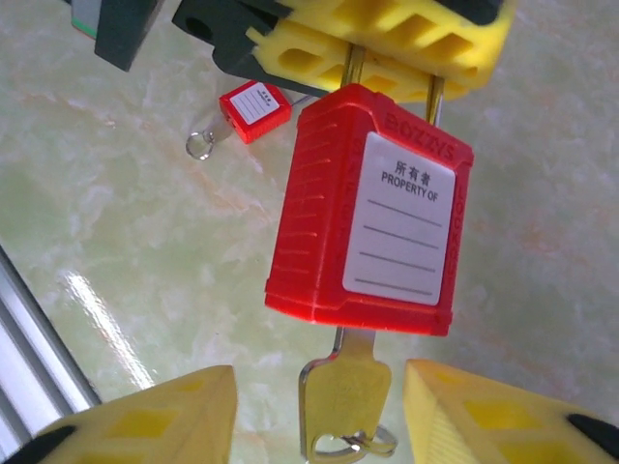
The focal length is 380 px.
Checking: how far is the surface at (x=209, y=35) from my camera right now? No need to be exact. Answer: Roughly 8 centimeters
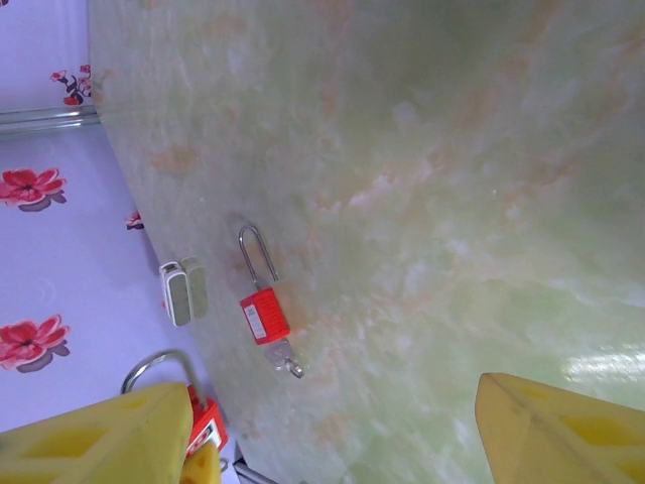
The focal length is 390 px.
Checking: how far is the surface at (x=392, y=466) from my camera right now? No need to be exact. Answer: Roughly 29 centimeters
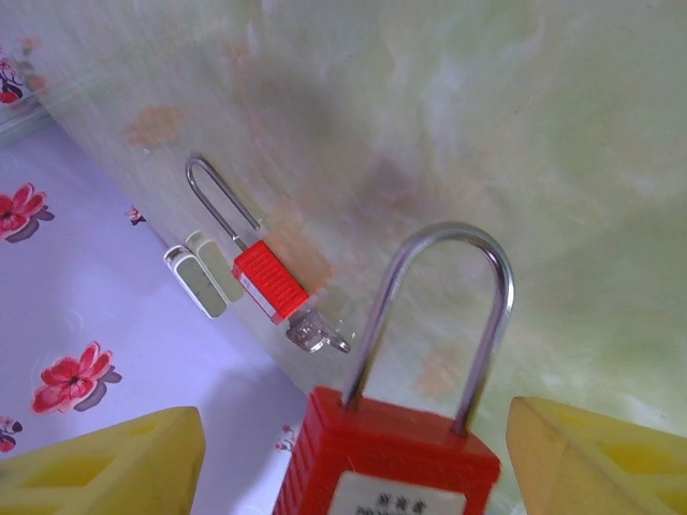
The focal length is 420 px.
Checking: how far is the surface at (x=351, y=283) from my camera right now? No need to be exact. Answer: Roughly 19 centimeters
